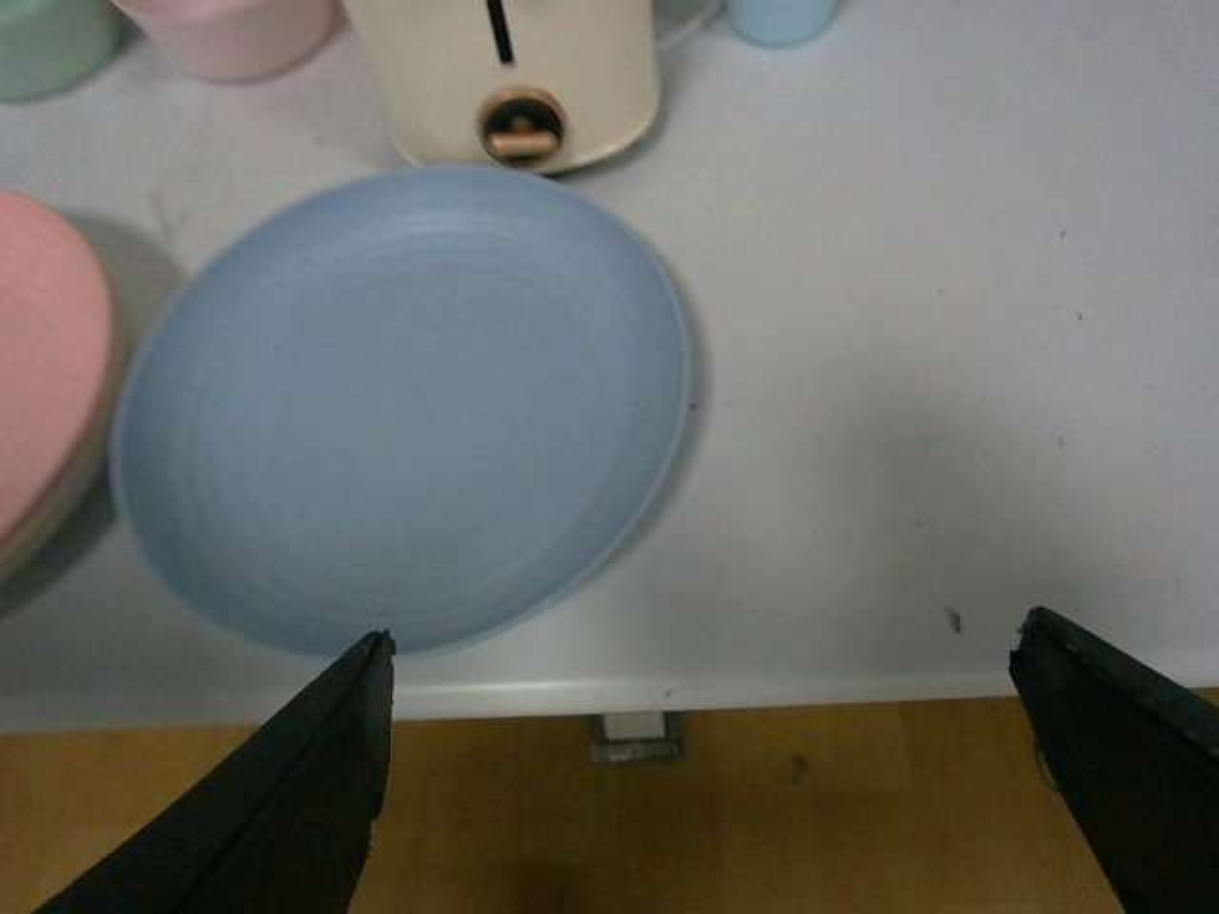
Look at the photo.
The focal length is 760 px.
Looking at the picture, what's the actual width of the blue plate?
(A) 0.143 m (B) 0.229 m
B
